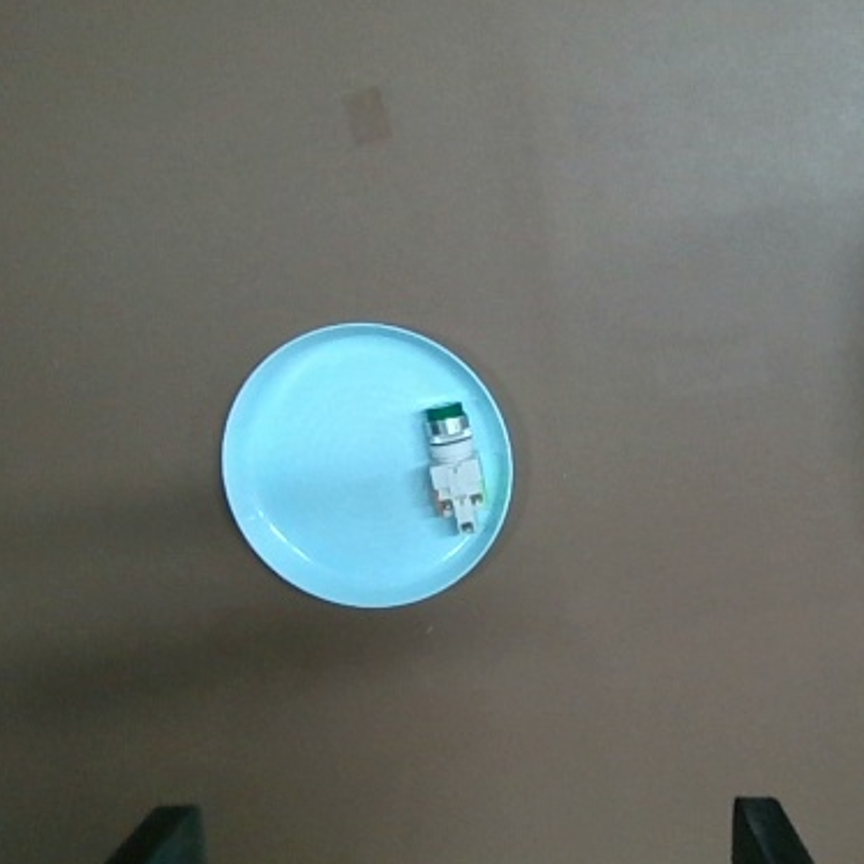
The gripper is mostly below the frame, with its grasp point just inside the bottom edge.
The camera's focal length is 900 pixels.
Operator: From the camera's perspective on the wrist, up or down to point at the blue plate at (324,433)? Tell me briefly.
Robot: Up.
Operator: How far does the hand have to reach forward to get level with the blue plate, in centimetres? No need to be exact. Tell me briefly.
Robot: Estimated 42 cm.
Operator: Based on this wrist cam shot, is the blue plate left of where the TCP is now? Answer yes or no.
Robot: yes
